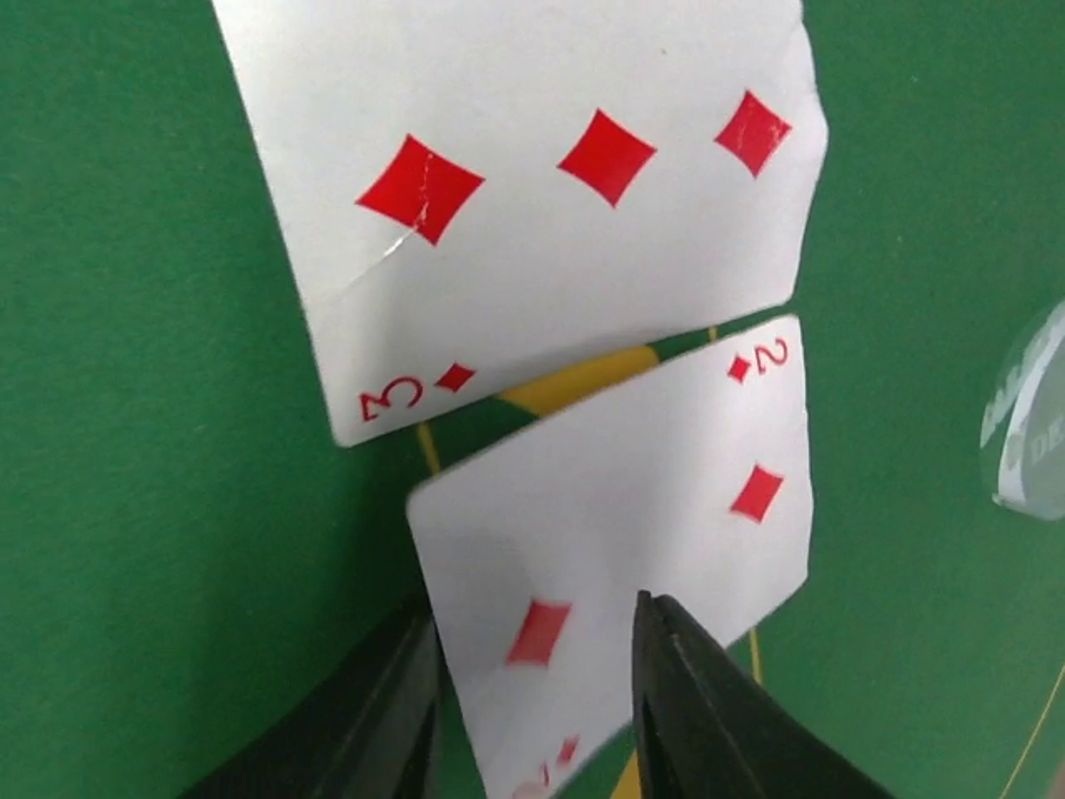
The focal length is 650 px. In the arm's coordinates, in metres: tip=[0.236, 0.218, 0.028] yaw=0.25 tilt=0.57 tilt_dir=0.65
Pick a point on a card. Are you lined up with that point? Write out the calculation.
Card: at (663, 486)
Spot straight below the gripper: (515, 610)
Gap right in the picture ≈ 0.031 m
Gap up in the picture ≈ 0.015 m
Picture right, in the arm's axes = (cos(yaw), sin(yaw)) = (cos(0.25), sin(0.25)) = (0.969, 0.247)
Picture up, in the arm's axes = (-sin(yaw), cos(yaw)) = (-0.247, 0.969)
Move = gap right * picture right + gap up * picture up = 0.031 * (0.969, 0.247) + 0.015 * (-0.247, 0.969) = (0.026, 0.022) m
Target = tip + move = (0.236, 0.218) + (0.026, 0.022) = (0.262, 0.240) m
Length of the move = sqrt(0.026^2 + 0.022^2) = 0.034 m
Lined up (within 0.02 m)? 0.034 >= 0.02, so no
